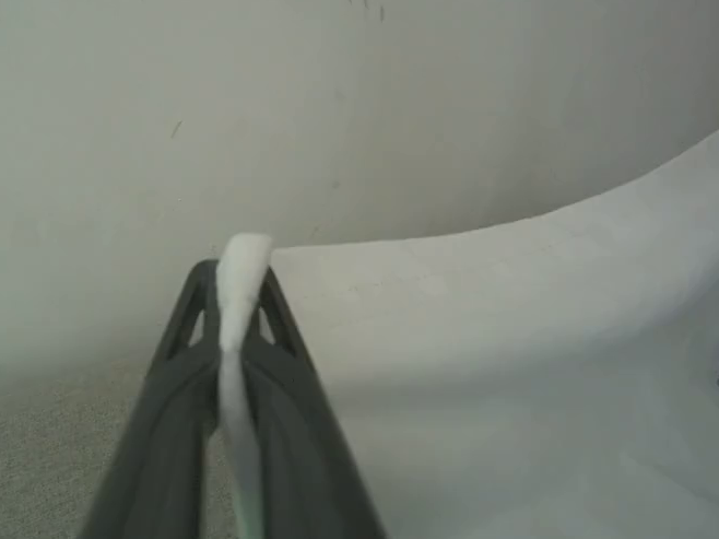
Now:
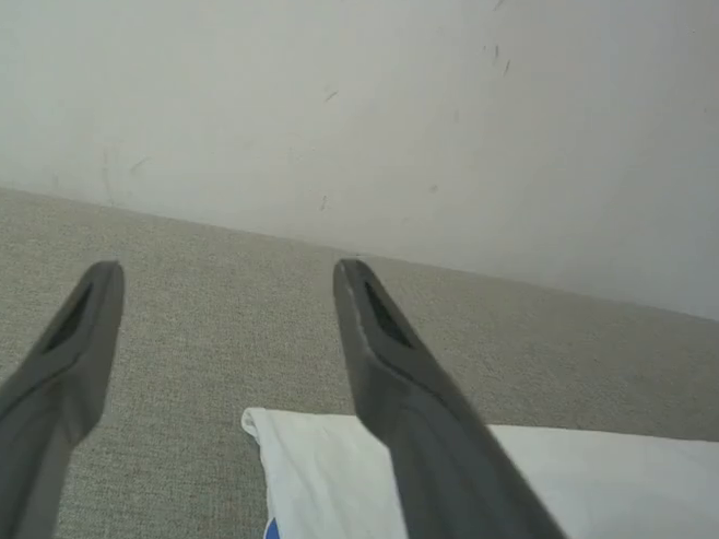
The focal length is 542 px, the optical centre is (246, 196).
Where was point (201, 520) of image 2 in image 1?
out of view
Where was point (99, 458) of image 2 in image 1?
out of view
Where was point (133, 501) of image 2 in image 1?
out of view
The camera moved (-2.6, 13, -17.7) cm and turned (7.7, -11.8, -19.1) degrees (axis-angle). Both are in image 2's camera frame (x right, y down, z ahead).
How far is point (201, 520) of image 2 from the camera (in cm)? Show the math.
In image 1: out of view, so can't triangulate
Depth ≈ 23.0 cm
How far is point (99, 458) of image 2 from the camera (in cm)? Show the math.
In image 1: out of view, so can't triangulate
Depth ≈ 24.6 cm
